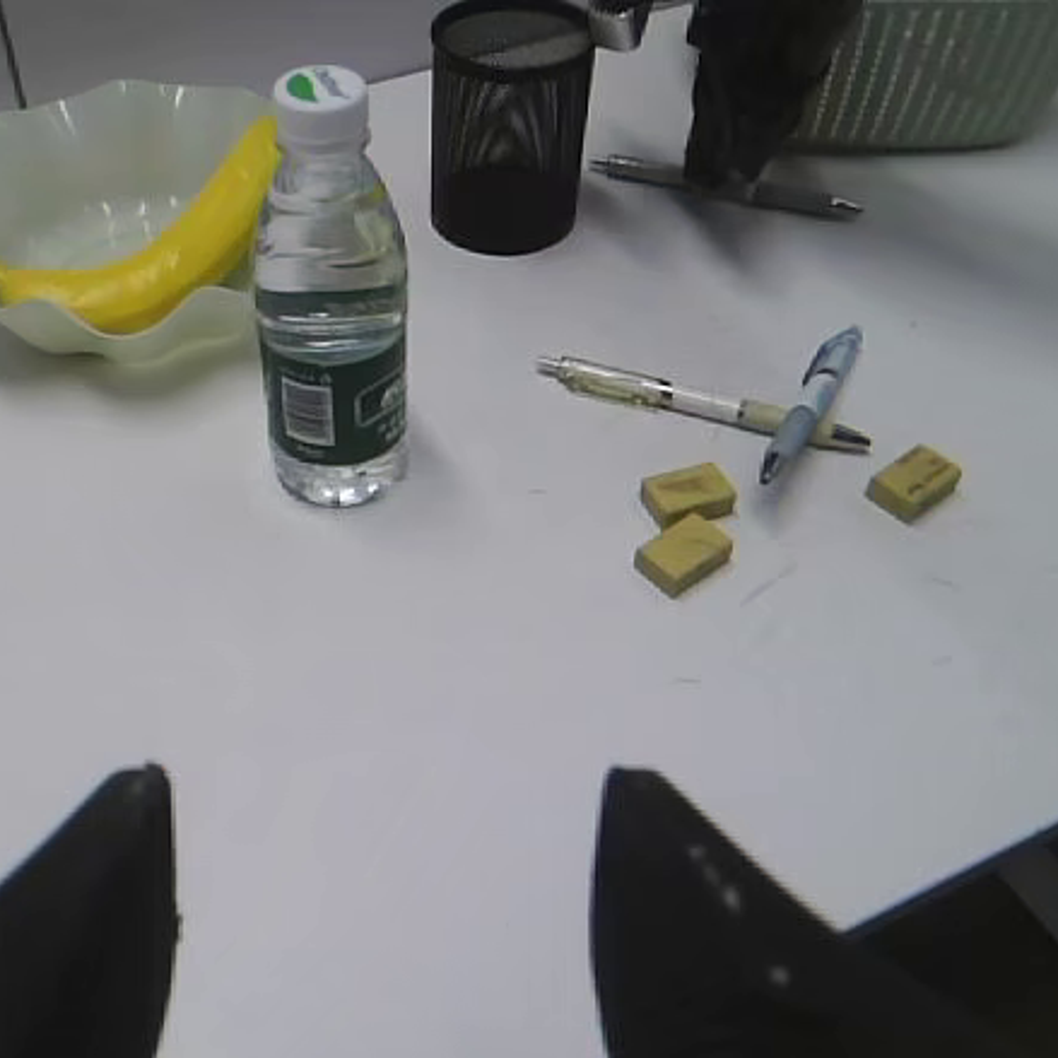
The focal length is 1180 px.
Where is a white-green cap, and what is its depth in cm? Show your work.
Pixel: (319, 97)
Edge pixels: (275, 108), (367, 108)
Size in pixels = 367 − 275 = 92 px
Physical size ≈ 3.0 cm
Depth = focal length × physical size ÷ size in pixels = 1180 × 3.0 ÷ 92 = 38.5 cm
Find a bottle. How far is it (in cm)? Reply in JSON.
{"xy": [331, 263], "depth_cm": 41.3}
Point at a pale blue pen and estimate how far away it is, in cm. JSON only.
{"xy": [827, 372], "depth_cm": 51.4}
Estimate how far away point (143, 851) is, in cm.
10.3
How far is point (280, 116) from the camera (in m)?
0.388
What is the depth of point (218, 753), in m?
0.412
